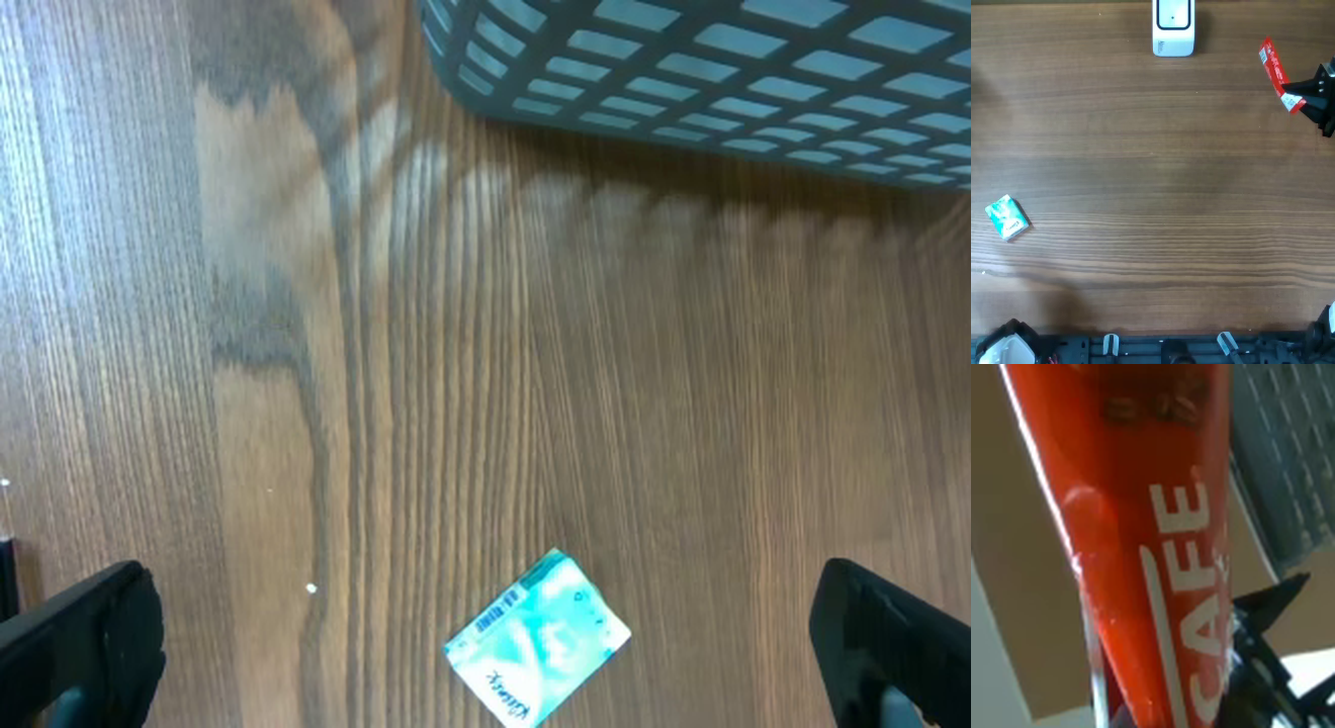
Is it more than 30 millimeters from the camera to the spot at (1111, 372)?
Yes
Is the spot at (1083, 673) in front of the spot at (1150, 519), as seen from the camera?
No
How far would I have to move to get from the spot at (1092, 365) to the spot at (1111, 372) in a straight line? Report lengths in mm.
2 millimeters
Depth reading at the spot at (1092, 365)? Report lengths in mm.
79 millimeters
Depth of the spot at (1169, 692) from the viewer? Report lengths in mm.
79 millimeters
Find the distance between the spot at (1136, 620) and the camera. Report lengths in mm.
79 millimeters
